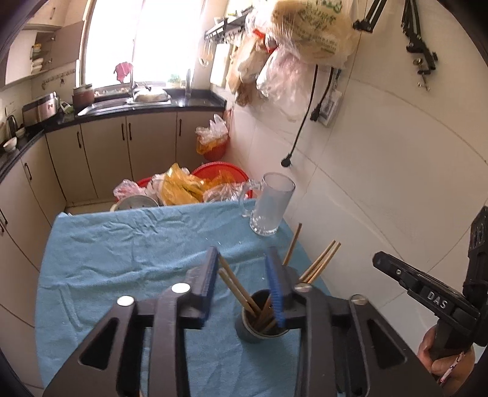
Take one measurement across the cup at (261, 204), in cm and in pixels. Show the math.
Actual size ≈ 16.1 cm
Endpoints: (251, 228), (275, 172)
Size in pixels = √((275 − 251)² + (228 − 172)²) = 61 px
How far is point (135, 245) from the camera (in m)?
0.38
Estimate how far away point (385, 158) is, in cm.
32.9
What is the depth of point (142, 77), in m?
1.23
